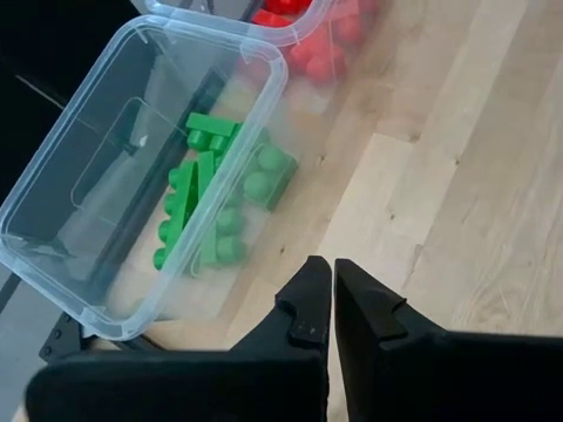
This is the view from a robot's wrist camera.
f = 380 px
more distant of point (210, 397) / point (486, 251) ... point (486, 251)
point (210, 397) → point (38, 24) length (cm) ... 155.5
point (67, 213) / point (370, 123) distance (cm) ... 33.4
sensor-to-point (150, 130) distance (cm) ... 43.9
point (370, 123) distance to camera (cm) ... 42.1
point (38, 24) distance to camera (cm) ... 122.9
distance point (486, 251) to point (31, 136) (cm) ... 152.0
